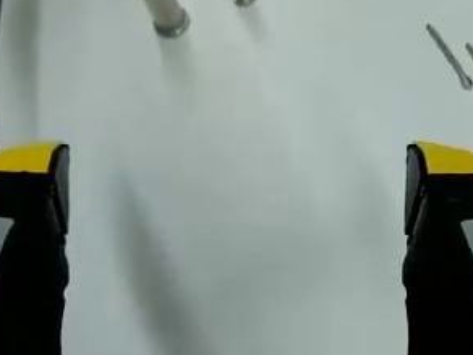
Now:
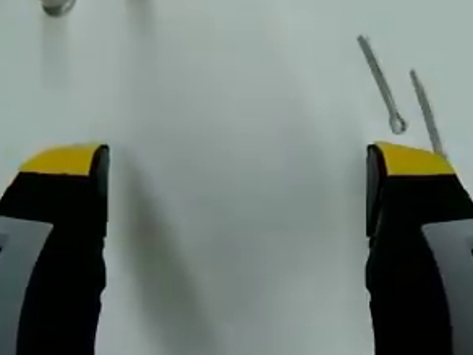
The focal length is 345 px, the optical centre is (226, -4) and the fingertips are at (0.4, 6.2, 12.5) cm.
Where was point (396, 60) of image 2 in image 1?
[456, 39]
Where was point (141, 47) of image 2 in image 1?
[267, 56]
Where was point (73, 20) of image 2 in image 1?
[194, 37]
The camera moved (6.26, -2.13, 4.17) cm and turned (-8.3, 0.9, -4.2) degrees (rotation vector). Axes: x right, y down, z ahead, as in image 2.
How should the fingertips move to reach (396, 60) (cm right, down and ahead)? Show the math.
Same point in image 1: (456, 39)
Lens distortion: too large to triangulate
Depth: about 15.5 cm
Right of the camera: about 8.5 cm
Down from the camera: about 3.2 cm
Offset = (right, down, depth) - fingertips = (8.5, 3.2, 15.5) - (0.4, 6.2, 12.5) = (8.1, -3.0, 3.0) cm
Would closing now pinch that exact spot? no
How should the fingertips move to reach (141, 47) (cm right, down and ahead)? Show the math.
Same point in image 1: (267, 56)
Lens distortion: small
Without the rotation = (267, 56) rotated by (8.3, -0.9, 4.2) degrees = (258, 8)
Shift in x = 258 - 141 = 117 px
Pixels from centre = 258 - 226 = 32 px
Depth = (focal length * move right - pixels from centre * move ahead) / shift = (345 * 6.26 - 32 * 4.17) / 117 = (2159.7 - 133.44) / 117 = 2026.26 / 117 = 17.3 cm
Right of the camera = (x - centre x) * depth / focal length = (141 - 226) * 17.3 / 345 = -4.3 cm
Down from the camera = (y - centre y) * depth / focal length = (47 - (-4)) * 17.3 / 345 = 2.6 cm
Offset = (right, down, depth) - fingertips = (-4.3, 2.6, 17.3) - (0.4, 6.2, 12.5) = (-4.7, -3.6, 4.8) cm
Would closing now pinch that exact spot? no
